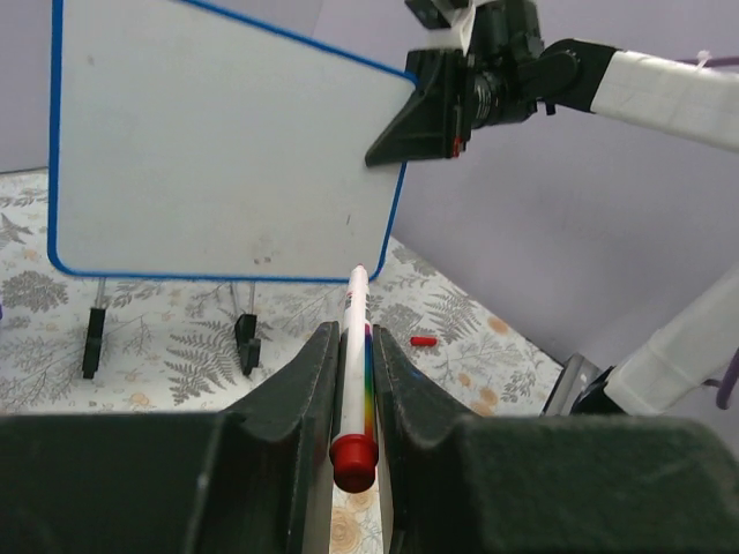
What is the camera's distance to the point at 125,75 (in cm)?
30.7

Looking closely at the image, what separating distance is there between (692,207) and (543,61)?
368 mm

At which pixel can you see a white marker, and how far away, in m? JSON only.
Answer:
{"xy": [356, 358], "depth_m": 0.125}

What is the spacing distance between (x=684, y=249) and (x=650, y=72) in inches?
14.54

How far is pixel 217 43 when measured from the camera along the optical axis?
329mm

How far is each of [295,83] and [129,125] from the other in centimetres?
13.1

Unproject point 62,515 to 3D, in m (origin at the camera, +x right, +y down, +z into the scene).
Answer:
(-0.020, 0.015, 0.029)

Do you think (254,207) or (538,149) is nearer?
(254,207)

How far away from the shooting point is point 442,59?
1.345 feet

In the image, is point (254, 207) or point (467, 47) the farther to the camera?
point (467, 47)

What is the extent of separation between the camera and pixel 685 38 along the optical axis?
58.0cm

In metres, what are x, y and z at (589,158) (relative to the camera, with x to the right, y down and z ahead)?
(0.348, -0.186, 0.683)

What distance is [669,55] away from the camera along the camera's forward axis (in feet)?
1.948

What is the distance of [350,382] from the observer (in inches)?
4.45

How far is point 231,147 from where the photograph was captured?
362mm

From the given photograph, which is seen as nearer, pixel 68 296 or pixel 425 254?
pixel 68 296

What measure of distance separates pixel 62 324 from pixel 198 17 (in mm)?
321

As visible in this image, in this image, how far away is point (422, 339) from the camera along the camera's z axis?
64.4 centimetres
